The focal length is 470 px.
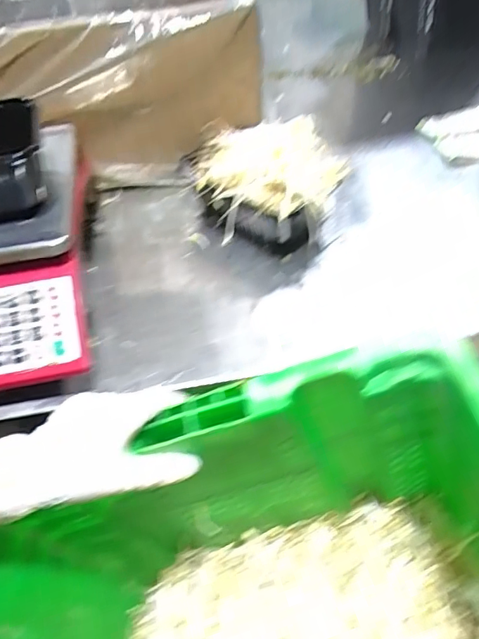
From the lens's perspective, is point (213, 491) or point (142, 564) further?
point (142, 564)

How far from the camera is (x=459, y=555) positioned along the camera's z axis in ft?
1.330

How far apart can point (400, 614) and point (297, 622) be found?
92 mm

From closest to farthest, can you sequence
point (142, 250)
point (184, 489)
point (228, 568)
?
1. point (184, 489)
2. point (228, 568)
3. point (142, 250)

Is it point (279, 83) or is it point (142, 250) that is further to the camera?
point (279, 83)

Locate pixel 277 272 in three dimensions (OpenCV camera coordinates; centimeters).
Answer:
(4.4, -5.4, 53.7)

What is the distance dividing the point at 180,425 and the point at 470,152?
574mm

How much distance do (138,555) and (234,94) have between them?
56.0 centimetres

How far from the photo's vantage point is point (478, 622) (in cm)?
37.4

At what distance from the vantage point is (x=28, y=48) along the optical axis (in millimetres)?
545

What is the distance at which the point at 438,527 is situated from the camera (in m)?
0.431

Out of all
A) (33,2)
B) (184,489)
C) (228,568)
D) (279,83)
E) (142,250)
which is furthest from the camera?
(279,83)

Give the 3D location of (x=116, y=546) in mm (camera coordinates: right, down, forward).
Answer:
(-124, 228, 477)

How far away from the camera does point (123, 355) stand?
18.70 inches

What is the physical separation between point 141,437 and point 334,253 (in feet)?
1.032

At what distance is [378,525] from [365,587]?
0.199ft

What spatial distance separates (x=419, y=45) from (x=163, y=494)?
34.05 inches

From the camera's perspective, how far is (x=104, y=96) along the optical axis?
57.8cm

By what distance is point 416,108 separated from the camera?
0.881 meters

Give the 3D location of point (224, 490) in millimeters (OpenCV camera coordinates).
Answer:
(-13, 150, 416)

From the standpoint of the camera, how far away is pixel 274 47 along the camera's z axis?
956mm

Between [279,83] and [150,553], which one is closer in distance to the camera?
[150,553]

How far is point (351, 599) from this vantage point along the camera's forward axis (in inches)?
16.86
